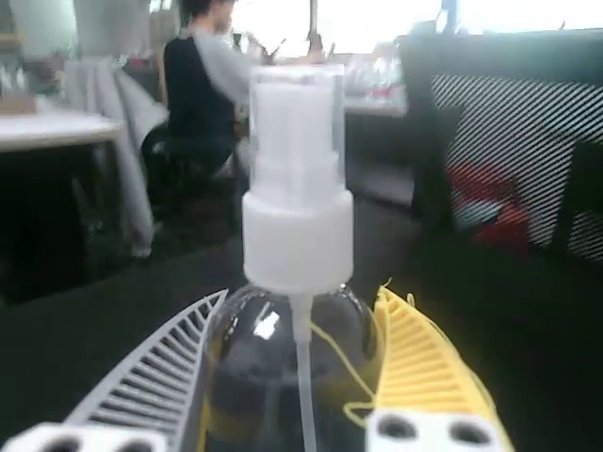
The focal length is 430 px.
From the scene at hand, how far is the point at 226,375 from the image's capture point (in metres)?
0.10

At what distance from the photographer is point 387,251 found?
442 mm

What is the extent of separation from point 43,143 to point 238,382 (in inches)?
48.95

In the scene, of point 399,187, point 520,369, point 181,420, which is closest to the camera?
point 181,420

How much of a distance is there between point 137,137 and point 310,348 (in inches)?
62.65

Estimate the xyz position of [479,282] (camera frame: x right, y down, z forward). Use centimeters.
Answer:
(16.6, 5.4, 37.9)

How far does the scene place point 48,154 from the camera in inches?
49.74

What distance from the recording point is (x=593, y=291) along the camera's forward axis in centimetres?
35.8

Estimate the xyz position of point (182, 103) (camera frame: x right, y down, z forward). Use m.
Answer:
(-0.400, -0.436, 1.586)

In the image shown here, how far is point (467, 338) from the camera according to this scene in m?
0.30

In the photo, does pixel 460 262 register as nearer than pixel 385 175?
Yes

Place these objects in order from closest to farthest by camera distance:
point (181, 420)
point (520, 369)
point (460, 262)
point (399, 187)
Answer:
1. point (181, 420)
2. point (520, 369)
3. point (460, 262)
4. point (399, 187)

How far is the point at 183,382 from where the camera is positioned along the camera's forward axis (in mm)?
91

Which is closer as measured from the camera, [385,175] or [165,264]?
[165,264]

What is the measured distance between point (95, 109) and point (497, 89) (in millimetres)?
1364

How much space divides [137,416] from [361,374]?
48mm

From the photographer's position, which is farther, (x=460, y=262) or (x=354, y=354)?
(x=460, y=262)

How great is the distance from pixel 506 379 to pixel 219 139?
1.47 m

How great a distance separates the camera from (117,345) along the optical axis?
0.987ft

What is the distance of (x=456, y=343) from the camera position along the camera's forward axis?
0.982ft

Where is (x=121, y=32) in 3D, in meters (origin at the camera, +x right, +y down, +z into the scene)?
(-1.044, -1.161, 2.649)

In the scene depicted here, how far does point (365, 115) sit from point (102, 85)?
42.36 inches

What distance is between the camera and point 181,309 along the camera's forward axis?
0.34m
